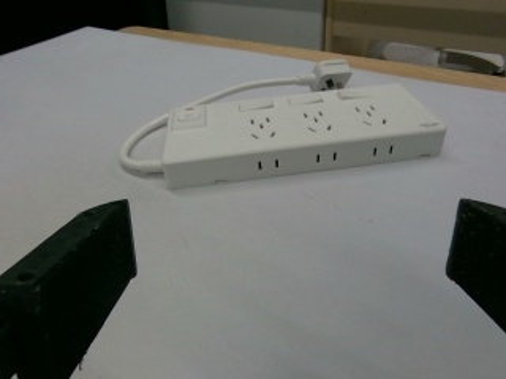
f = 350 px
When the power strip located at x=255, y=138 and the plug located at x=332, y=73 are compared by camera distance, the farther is the plug.
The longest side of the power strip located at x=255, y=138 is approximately 8.2 in.
